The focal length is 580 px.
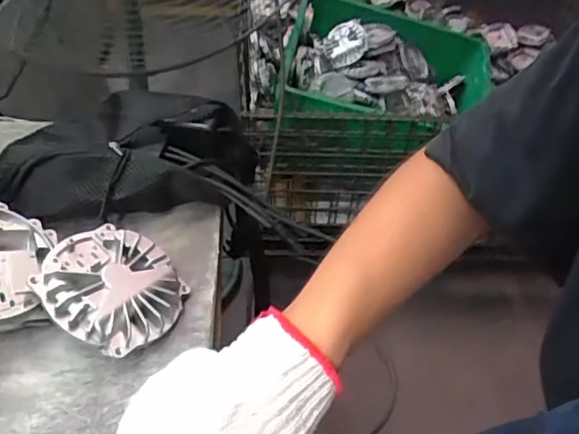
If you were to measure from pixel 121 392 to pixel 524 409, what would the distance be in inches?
56.36

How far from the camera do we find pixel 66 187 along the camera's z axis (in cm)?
53.0

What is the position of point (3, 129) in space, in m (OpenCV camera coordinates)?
(-0.339, -0.104, 0.676)

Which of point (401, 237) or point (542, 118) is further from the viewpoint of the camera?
point (401, 237)

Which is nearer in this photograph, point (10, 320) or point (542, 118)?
point (542, 118)

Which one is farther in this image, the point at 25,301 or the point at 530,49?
the point at 530,49

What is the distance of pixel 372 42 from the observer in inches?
60.92

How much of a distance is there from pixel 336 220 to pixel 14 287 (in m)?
1.173

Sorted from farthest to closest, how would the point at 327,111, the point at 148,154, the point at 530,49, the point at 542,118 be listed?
the point at 530,49 > the point at 327,111 > the point at 148,154 > the point at 542,118

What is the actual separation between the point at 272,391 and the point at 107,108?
1.326 feet

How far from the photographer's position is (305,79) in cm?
146.8

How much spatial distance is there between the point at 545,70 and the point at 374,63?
1.238 metres

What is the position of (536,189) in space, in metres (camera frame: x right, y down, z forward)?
(0.144, -0.016, 0.346)

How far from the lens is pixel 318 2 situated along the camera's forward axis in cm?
170.0

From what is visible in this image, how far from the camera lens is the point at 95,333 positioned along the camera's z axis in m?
0.423

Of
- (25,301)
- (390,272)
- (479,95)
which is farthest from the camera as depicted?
(479,95)

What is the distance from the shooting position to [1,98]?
1.441 metres

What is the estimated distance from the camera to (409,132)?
1448mm

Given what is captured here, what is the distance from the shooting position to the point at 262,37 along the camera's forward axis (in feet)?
6.040

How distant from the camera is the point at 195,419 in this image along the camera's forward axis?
0.989ft

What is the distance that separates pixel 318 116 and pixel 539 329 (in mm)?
833

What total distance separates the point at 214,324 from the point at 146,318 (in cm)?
6.1

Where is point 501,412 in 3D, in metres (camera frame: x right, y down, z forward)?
(0.564, 0.520, 1.572)
